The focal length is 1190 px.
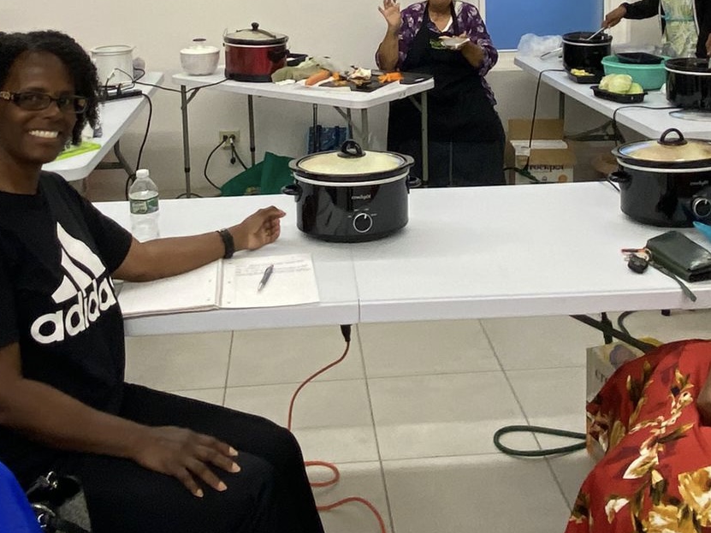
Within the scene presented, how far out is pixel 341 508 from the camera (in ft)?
8.97

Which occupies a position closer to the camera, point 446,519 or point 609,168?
point 446,519

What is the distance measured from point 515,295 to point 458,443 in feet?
3.62

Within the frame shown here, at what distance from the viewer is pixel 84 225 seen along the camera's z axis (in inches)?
79.8

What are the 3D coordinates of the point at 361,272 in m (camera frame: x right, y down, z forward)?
(0.01, 0.01, 2.18)

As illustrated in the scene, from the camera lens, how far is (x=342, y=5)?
5.96 meters

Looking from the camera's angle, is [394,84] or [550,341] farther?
[394,84]

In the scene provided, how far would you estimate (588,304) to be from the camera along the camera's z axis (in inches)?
79.4

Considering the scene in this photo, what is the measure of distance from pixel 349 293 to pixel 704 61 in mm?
2196

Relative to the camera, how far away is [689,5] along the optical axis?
16.7 feet

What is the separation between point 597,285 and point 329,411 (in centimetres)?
138

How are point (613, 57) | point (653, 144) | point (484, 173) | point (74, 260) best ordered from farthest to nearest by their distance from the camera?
point (484, 173), point (613, 57), point (653, 144), point (74, 260)

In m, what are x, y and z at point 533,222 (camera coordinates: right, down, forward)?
(0.37, -0.09, 2.50)

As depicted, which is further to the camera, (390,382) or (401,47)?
(401,47)

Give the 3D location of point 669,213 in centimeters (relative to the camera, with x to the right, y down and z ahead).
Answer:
(62, -10, 236)

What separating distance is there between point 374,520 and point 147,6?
389 cm

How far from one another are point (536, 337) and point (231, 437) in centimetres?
193

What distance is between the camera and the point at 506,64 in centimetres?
605

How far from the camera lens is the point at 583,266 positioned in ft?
7.09

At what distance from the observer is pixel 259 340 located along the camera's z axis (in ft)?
12.8

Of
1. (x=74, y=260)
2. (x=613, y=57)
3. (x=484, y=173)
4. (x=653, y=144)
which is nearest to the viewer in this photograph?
(x=74, y=260)

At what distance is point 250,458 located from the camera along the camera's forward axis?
6.10ft

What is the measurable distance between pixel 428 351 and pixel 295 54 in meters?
2.47
